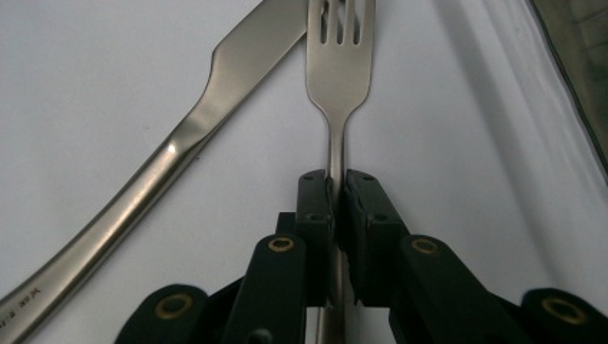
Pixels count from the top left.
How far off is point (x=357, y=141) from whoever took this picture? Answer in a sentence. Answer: It's 0.105m away.
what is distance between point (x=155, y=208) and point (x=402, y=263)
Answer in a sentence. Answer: I get 0.084m.
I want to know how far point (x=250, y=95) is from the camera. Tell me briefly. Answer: Around 0.110m.
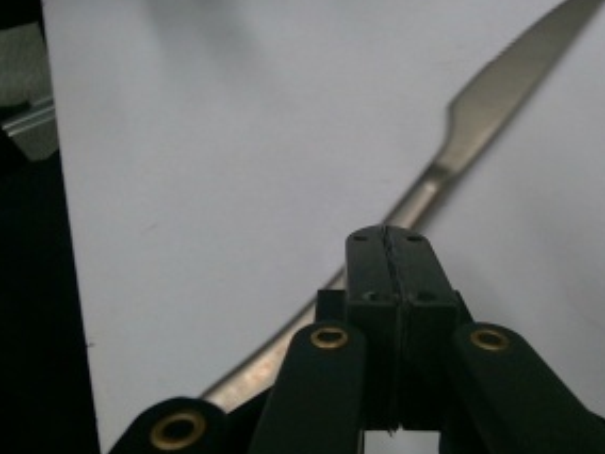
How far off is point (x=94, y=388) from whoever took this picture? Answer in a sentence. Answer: It's 0.155m away.
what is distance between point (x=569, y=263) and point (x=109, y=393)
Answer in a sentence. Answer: I get 0.151m.
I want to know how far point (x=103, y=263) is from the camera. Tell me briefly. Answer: Around 0.175m.
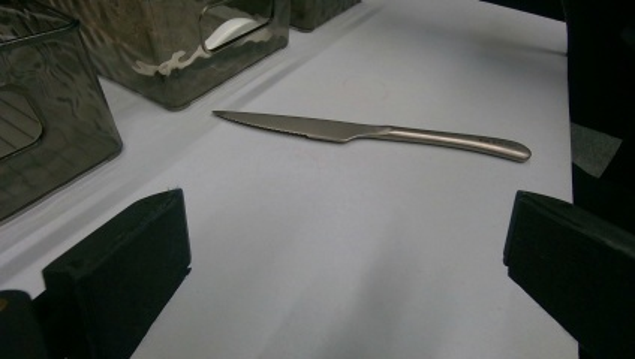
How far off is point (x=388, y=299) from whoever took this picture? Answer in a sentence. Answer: It's 0.155m away.
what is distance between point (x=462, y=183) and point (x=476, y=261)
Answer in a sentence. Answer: I get 0.058m.
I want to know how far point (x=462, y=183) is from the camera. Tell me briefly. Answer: Around 0.215m.
